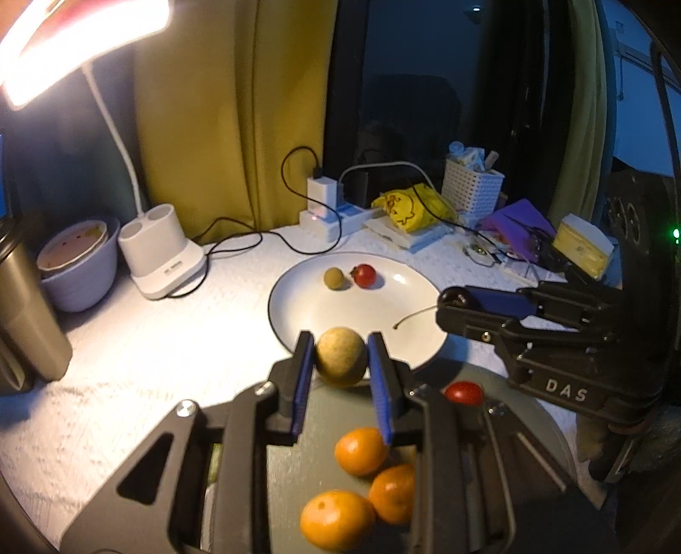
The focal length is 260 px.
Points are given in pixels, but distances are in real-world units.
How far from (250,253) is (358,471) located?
307 millimetres

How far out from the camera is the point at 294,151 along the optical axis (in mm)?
344

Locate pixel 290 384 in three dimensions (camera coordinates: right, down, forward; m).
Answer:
(-0.016, 0.036, 0.079)

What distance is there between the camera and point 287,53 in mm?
235

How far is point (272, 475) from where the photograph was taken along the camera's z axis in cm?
13.8

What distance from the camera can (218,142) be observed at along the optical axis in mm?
275

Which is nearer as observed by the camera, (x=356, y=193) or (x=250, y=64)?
(x=250, y=64)

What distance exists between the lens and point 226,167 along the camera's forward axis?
30.8 centimetres

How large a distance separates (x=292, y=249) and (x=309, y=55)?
27.5cm

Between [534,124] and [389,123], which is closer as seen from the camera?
[389,123]

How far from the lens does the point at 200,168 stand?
29.2 cm

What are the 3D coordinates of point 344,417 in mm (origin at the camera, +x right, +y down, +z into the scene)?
(4, 112, 183)

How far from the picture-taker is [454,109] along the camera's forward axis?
0.568 meters

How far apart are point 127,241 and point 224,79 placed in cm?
22.5

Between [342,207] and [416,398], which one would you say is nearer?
[416,398]

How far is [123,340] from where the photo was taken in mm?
205

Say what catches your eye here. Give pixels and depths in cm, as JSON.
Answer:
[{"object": "white plate", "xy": [409, 307], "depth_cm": 27.9}, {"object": "tan longan", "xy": [341, 356], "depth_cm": 10.5}, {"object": "dark round tray", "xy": [315, 465], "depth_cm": 15.0}]

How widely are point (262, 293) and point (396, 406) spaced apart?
25.1cm
